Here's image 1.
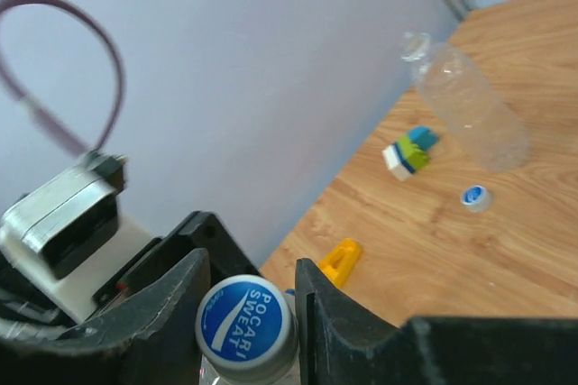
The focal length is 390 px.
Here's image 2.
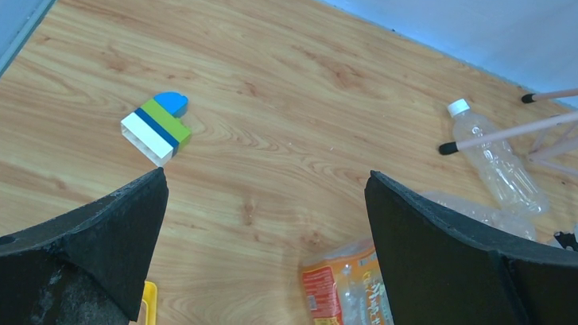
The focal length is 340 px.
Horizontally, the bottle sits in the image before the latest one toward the right.
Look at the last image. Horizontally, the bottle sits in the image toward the right.
